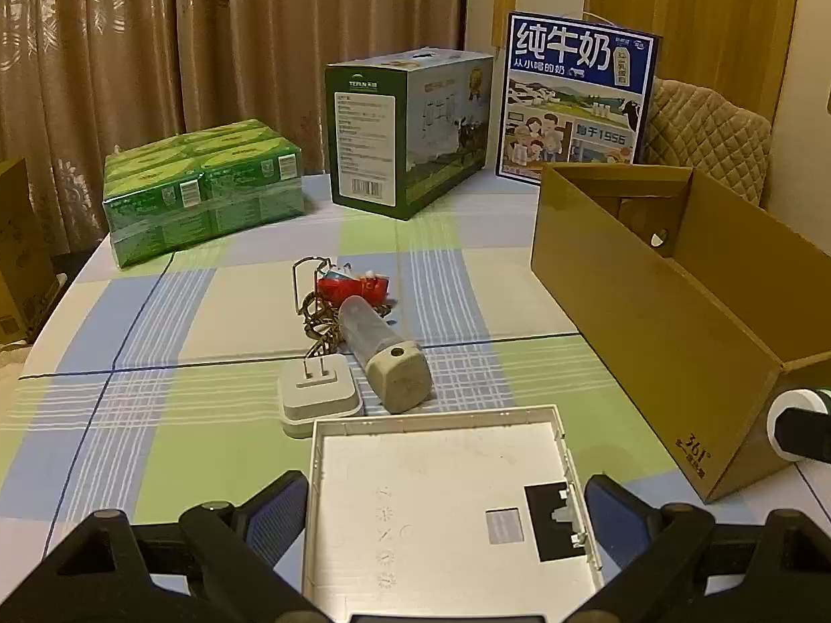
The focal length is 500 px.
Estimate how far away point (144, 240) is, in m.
0.526
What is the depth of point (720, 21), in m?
0.678
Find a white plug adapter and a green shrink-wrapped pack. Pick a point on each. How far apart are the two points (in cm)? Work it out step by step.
White plug adapter: pixel (319, 396), depth ≈ 35.7 cm
Green shrink-wrapped pack: pixel (204, 188), depth ≈ 53.9 cm
Difference across the image ≈ 31.4 cm
Depth difference = 53.9 - 35.7 = 18.2 cm
Straight-line distance = √(difference across the image² + depth difference²) = √(31.4² + 18.2²) = 36.3 cm
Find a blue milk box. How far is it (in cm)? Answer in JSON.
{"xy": [579, 94], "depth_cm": 64.7}
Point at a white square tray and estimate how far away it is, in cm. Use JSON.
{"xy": [435, 503], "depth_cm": 15.2}
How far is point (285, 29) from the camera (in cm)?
122.7
